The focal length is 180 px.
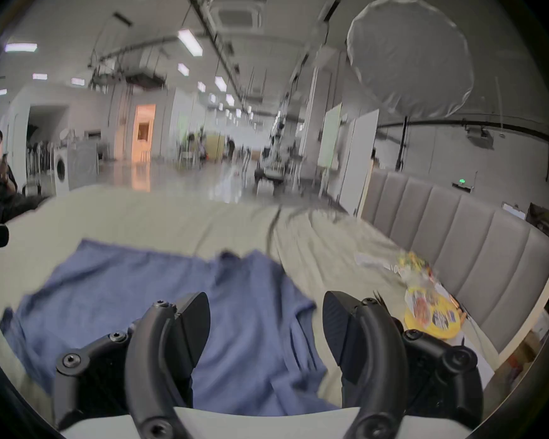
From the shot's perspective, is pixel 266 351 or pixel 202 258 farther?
pixel 202 258

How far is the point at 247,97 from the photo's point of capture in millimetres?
6479

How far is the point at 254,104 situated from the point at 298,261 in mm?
7998

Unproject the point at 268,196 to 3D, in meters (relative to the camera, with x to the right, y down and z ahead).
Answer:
(-0.113, -0.440, 3.400)

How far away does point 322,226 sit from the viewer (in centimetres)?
83.6

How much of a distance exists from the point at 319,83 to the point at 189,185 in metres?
5.275

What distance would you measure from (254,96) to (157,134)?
4.335 meters

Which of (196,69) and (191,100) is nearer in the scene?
(196,69)

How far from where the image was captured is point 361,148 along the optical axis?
261.0cm

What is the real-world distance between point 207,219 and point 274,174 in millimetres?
3534

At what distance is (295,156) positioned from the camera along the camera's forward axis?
13.081ft

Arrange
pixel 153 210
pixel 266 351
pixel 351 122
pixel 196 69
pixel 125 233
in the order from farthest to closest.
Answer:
pixel 196 69 > pixel 351 122 > pixel 153 210 > pixel 125 233 > pixel 266 351

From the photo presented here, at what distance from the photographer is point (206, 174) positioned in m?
4.657

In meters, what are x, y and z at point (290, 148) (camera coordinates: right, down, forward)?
(0.392, -1.667, 3.955)

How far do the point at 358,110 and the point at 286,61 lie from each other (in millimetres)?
3586

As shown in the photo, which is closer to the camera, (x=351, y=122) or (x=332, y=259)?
(x=332, y=259)

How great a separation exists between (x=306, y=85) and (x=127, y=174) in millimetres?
6930

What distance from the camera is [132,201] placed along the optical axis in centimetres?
70.9

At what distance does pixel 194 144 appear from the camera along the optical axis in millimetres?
5613

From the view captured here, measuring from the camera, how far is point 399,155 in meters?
1.173

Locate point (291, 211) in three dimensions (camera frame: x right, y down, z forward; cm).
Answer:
(9.5, -4.7, 98.9)

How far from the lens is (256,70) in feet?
19.302

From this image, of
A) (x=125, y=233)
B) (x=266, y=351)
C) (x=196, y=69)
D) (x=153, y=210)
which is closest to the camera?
(x=266, y=351)
